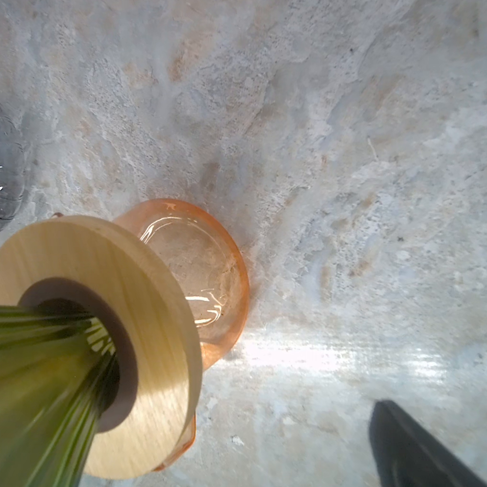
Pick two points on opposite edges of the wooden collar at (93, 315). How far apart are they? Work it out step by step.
Physical span: about 9.2 cm
Opposite edges: (38, 222), (174, 450)
Apparent span = sqrt((174 - 38)^2 + (450 - 222)^2) = 265 px
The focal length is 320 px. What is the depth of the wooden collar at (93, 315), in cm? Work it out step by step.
Distance = focal length * physical span / apparent span = 320 * 9.2 / 265 = 11.1 cm
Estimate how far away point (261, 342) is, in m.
0.21
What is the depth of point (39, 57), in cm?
22.7
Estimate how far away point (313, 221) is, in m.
0.18
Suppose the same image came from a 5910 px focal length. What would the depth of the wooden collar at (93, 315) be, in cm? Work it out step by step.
Distance = focal length * physical span / apparent span = 5910 * 9.2 / 265 = 205.2 cm
